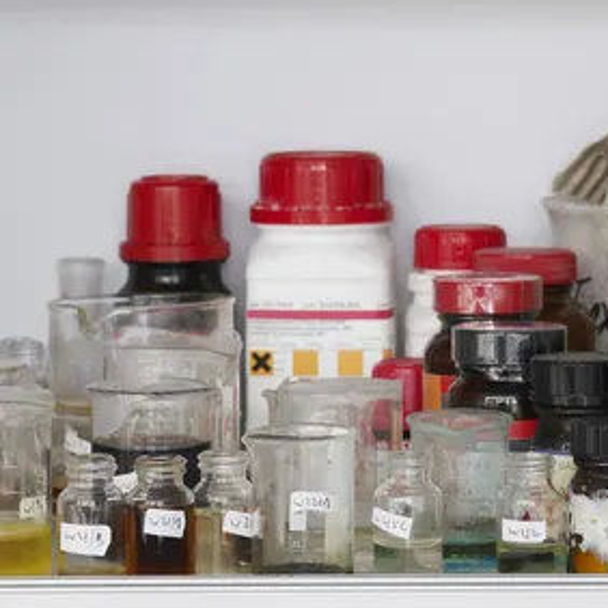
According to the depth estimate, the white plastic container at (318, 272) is 125 cm from the camera.
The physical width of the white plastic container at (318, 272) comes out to 6 cm.
